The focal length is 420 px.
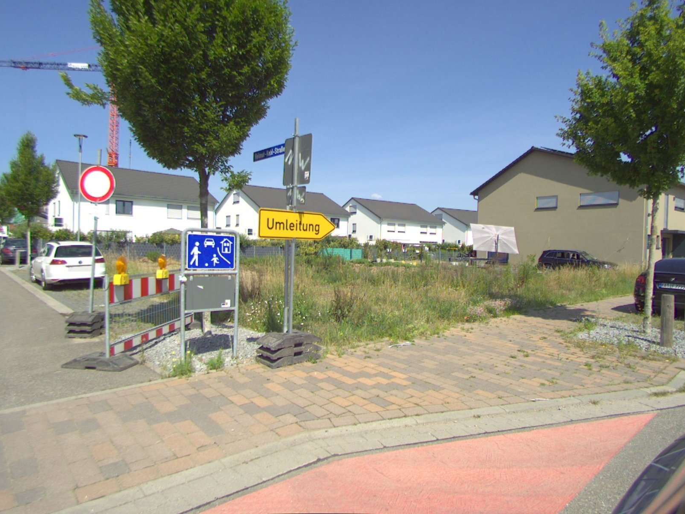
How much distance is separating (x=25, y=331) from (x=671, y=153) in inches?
448

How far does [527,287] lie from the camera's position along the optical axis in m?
13.1

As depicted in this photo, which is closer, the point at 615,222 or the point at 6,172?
the point at 6,172

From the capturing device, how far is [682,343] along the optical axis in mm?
7160

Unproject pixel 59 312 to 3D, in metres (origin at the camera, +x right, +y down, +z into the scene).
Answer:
(-6.15, 1.15, 8.95)

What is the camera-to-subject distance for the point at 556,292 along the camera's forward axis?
13.8m

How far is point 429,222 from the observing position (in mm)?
68157

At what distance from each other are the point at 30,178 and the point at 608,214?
33.6 meters

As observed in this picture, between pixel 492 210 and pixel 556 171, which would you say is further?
pixel 492 210

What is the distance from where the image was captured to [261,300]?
26.7 feet

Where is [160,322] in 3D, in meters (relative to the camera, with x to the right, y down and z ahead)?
(-3.38, 1.17, 7.73)

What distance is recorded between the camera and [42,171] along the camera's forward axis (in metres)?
20.9

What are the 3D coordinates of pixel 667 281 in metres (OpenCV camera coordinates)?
(7.87, 0.56, 10.73)

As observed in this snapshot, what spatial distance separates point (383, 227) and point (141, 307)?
2134 inches

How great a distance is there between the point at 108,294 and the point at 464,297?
7664 millimetres

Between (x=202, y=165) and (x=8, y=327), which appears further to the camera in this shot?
(x=8, y=327)

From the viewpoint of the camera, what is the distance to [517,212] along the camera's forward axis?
32903 millimetres

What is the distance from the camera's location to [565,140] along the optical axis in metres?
8.94

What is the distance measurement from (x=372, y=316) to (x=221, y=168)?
3.52 metres

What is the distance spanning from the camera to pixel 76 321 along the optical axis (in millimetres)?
6560

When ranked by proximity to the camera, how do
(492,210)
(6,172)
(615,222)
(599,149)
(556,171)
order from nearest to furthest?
(599,149)
(6,172)
(615,222)
(556,171)
(492,210)

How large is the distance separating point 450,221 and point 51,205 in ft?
196

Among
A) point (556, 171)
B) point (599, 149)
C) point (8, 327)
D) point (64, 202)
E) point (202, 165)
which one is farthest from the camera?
point (64, 202)
